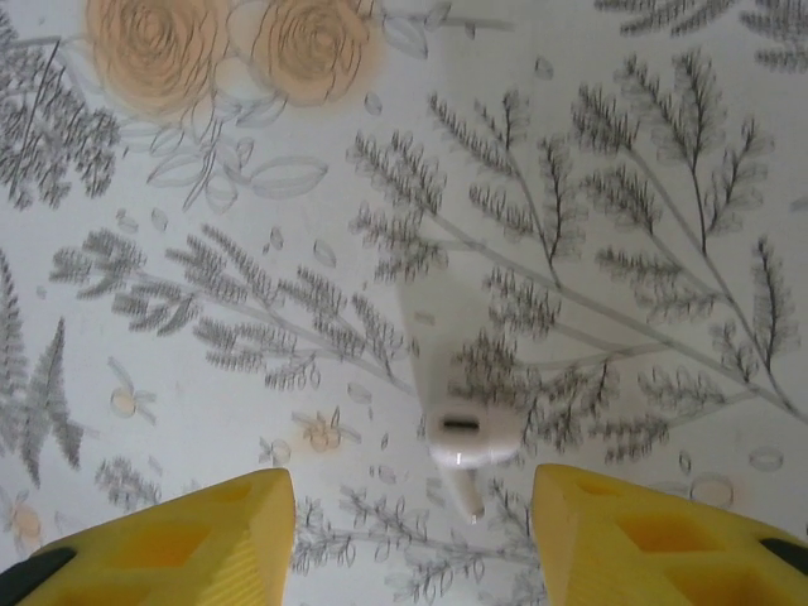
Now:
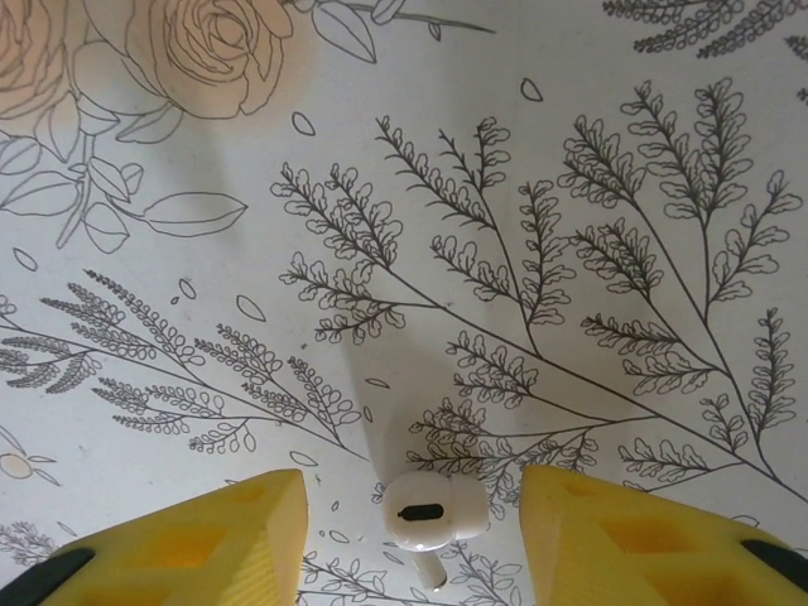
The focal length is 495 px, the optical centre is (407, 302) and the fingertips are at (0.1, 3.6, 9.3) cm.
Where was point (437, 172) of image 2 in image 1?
[473, 135]
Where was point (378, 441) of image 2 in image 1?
[423, 373]
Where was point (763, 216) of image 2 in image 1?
[742, 158]
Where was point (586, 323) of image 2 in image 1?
[599, 258]
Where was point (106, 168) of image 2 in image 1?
[226, 147]
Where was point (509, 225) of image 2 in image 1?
[531, 175]
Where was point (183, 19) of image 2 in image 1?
[293, 36]
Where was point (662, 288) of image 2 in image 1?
[662, 225]
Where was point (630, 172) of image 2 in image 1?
[626, 126]
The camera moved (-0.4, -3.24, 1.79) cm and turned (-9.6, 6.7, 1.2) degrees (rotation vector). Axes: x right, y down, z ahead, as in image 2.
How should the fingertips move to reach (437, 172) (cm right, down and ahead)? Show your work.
Same point in image 1: (473, 135)
Lens distortion: small
Corrected for the turn = (473, 135) rotated by (9.6, -6.7, -1.2) degrees = (413, 37)
Shift in y = 37 - 172 = -135 px
Pixels from centre = 37 - 302 = -265 px
Depth = (focal length * move down - pixels from centre * move ahead) / shift = (495 * (-3.24) - (-265) * 1.79) / (-135) = (-1603.8 - (-474.35)) / (-135) = -1129.45 / (-135) = 8.4 cm
Right of the camera = (x - centre x) * depth / focal length = (437 - 407) * 8.4 / 495 = 0.5 cm
Down from the camera = (y - centre y) * depth / focal length = (172 - 302) * 8.4 / 495 = -2.2 cm
From the fingertips = (right, down, depth) - fingertips = (0.5, -2.2, 8.4) - (0.1, 3.6, 9.3) = (0.4, -5.8, -0.9) cm
If I closed now, would that point be between the fingertips? no
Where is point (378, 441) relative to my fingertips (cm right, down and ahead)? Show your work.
Same point in image 1: (423, 373)
Lens distortion: small
Corrected for the turn = (423, 373) rotated by (9.6, -6.7, -1.2) degrees = (366, 290)
Shift in y = 290 - 441 = -151 px
Pixels from centre = 290 - 302 = -12 px
Depth = (focal length * move down - pixels from centre * move ahead) / shift = (495 * (-3.24) - (-12) * 1.79) / (-151) = (-1603.8 - (-21.48)) / (-151) = -1582.32 / (-151) = 10.5 cm
Right of the camera = (x - centre x) * depth / focal length = (378 - 407) * 10.5 / 495 = -0.6 cm
Down from the camera = (y - centre y) * depth / focal length = (441 - 302) * 10.5 / 495 = 2.9 cm
From the fingertips = (right, down, depth) - fingertips = (-0.6, 2.9, 10.5) - (0.1, 3.6, 9.3) = (-0.7, -0.7, 1.2) cm
If I closed now, would that point be between the fingertips? maybe
